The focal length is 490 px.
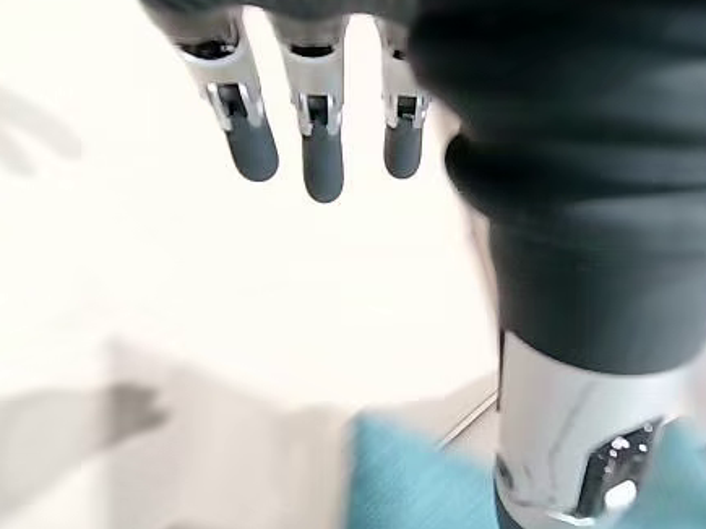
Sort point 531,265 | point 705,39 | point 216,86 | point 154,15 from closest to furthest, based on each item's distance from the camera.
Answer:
point 705,39 → point 531,265 → point 154,15 → point 216,86

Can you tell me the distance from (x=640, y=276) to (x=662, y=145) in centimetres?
1.7

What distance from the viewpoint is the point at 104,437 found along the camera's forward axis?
0.846ft

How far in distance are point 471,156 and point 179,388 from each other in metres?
0.271

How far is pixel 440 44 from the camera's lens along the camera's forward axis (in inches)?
2.43

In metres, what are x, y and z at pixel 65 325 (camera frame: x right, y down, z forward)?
(-0.140, 0.030, 0.260)

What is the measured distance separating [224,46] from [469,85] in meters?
0.081

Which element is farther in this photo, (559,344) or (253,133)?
(253,133)

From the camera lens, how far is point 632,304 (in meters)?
0.064

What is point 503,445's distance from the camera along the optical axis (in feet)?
0.302

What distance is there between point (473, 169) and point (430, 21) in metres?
0.019

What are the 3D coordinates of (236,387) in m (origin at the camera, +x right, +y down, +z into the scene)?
(-0.075, 0.080, 0.327)

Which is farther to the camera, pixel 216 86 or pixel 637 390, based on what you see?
pixel 216 86

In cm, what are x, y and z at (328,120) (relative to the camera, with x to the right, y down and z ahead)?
(-0.7, -4.5, 15.7)

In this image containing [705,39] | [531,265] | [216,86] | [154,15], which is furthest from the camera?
[216,86]

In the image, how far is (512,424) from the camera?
87 mm

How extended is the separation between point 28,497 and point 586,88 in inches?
10.70

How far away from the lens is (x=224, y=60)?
5.05 inches

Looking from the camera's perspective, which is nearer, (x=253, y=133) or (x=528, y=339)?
(x=528, y=339)

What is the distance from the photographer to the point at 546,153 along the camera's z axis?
0.060m

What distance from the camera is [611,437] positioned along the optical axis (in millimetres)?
77

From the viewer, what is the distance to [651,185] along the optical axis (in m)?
0.057
